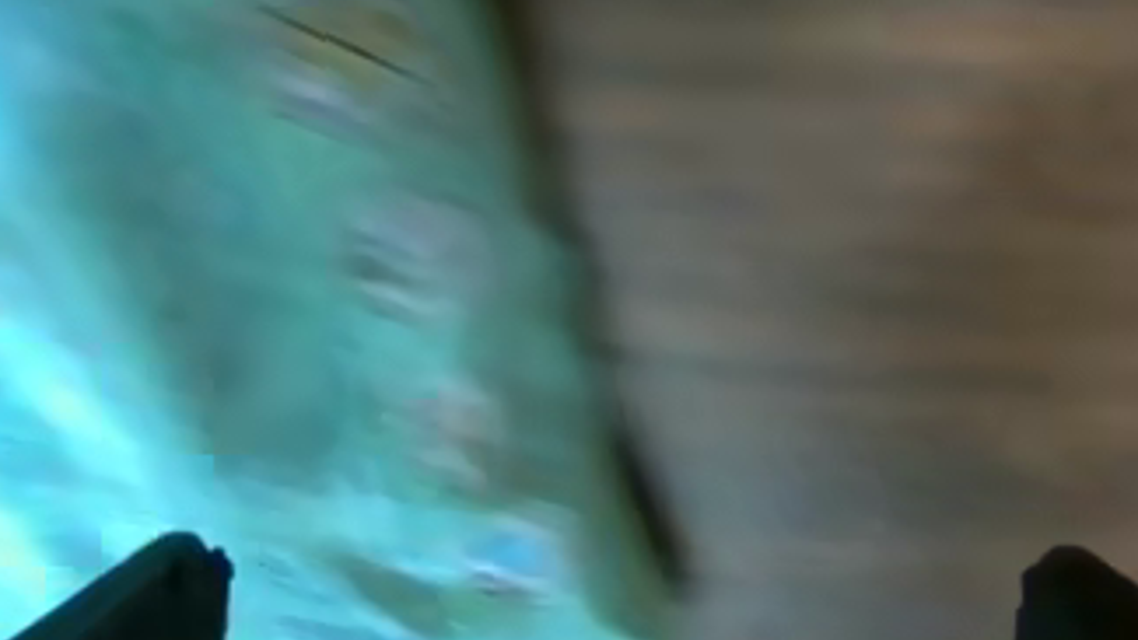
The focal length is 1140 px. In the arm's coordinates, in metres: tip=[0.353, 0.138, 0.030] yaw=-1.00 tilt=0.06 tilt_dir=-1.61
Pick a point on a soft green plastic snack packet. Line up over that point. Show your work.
Soft green plastic snack packet: at (36, 89)
Where the gripper would land: (635, 354)
Offset right in the image ≈ -0.048 m
Offset up in the image ≈ 0.040 m
Image right, in the arm's axes = (cos(yaw), sin(yaw)) = (cos(-1.00), sin(-1.00)) = (0.540, -0.841)
Image up, in the arm's axes = (-sin(yaw), cos(yaw)) = (0.841, 0.540)
Move = offset right × image right + offset up × image up = -0.048 × (0.540, -0.841) + 0.040 × (0.841, 0.540) = (0.008, 0.062) m
Goal = tip + move = (0.353, 0.138) + (0.008, 0.062) = (0.361, 0.200) m
Distance to move = √(0.008² + 0.062²) = 0.063 m
Lined up before moving (within 0.02 m)? 0.063 ≥ 0.02, so no
